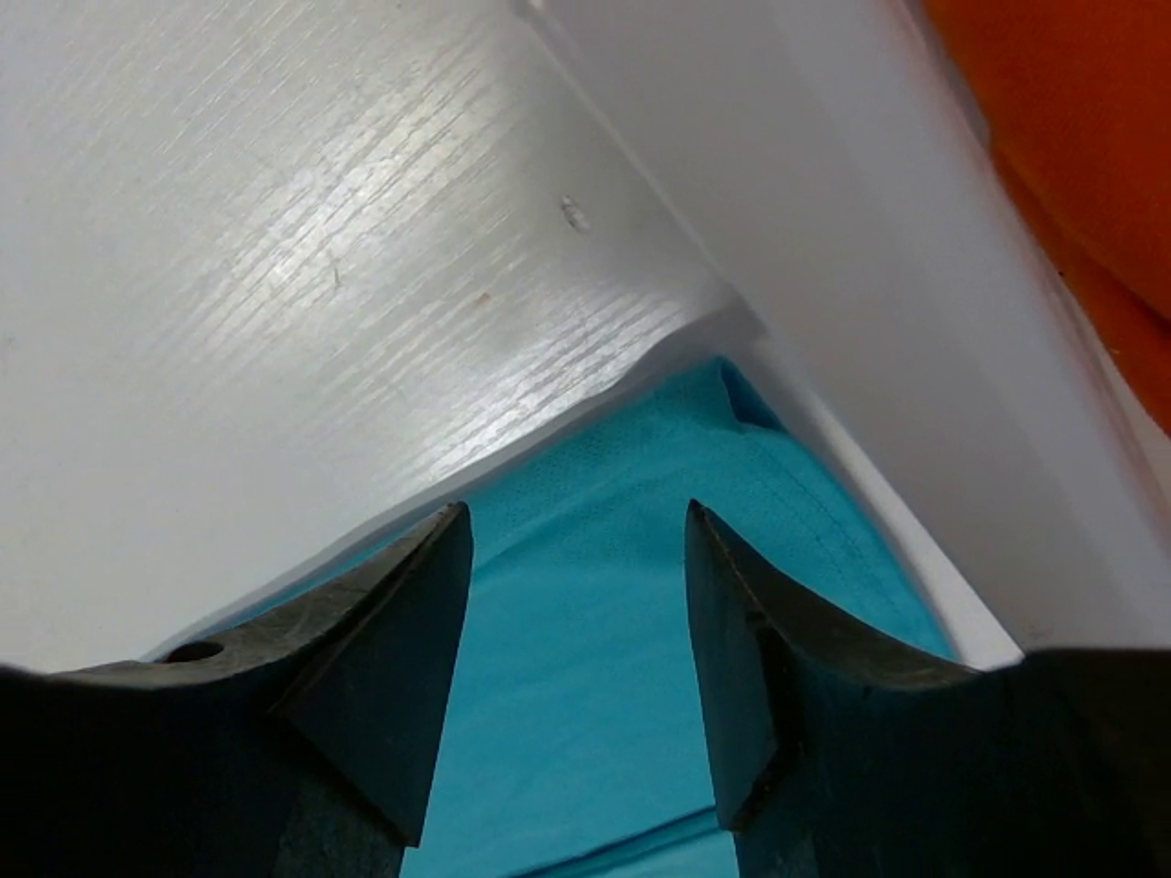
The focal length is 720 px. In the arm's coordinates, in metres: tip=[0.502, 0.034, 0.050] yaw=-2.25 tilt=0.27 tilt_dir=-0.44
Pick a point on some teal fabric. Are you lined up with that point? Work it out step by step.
Teal fabric: pixel (571, 754)
Where the gripper would land: (588, 436)
Gap right in the picture ≈ -0.008 m
Gap up in the picture ≈ -0.146 m
Picture right, in the arm's axes = (cos(yaw), sin(yaw)) = (cos(-2.25), sin(-2.25)) = (-0.628, -0.778)
Picture up, in the arm's axes = (-sin(yaw), cos(yaw)) = (0.778, -0.628)
Move = gap right × picture right + gap up × picture up = -0.008 × (-0.628, -0.778) + (-0.146) × (0.778, -0.628) = (-0.109, 0.098) m
Goal = tip + move = (0.502, 0.034) + (-0.109, 0.098) = (0.393, 0.132) m
Length of the move = √((-0.109)² + 0.098²) = 0.147 m
Lined up (within 0.02 m)? 0.147 ≥ 0.02, so no
